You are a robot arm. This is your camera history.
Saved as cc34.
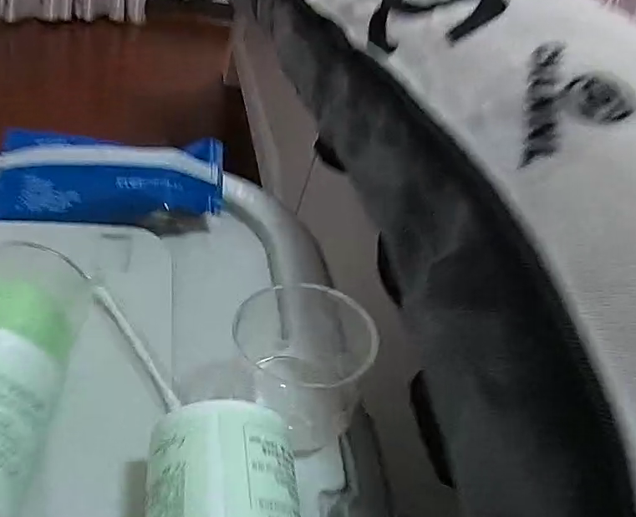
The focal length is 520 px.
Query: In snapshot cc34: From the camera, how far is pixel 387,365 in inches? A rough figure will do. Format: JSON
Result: {"value_in": 9}
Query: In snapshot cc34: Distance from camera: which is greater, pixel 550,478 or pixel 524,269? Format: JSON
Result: {"value": "pixel 524,269"}
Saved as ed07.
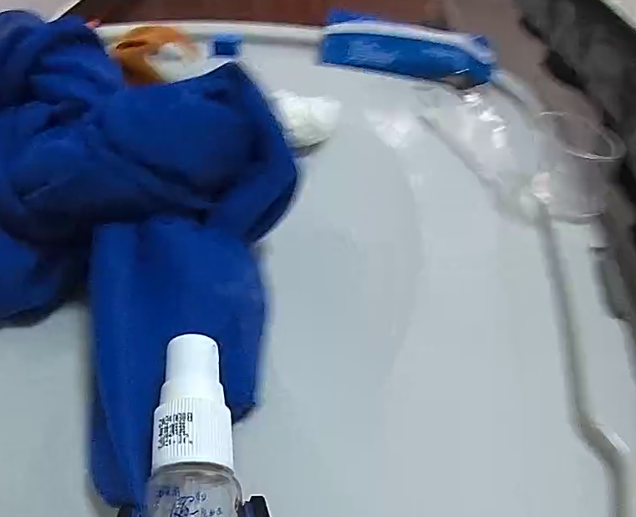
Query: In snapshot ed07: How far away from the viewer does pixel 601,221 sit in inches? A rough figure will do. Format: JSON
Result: {"value_in": 10}
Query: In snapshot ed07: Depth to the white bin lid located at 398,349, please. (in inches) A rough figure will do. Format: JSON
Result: {"value_in": 8}
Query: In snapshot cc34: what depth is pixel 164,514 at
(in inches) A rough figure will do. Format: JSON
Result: {"value_in": 5}
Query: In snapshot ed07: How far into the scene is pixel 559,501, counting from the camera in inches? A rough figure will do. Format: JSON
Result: {"value_in": 6}
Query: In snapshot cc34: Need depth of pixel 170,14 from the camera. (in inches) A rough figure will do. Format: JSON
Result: {"value_in": 69}
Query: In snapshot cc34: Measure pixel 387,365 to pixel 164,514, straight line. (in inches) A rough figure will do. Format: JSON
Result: {"value_in": 5}
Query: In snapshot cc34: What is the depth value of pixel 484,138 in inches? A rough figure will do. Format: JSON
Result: {"value_in": 7}
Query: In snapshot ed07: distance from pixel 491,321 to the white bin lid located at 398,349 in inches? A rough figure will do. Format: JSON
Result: {"value_in": 2}
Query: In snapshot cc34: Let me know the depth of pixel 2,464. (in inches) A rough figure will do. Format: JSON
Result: {"value_in": 4}
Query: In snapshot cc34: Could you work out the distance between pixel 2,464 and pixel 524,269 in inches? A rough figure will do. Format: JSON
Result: {"value_in": 6}
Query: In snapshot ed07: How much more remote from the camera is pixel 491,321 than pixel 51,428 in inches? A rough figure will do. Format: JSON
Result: {"value_in": 2}
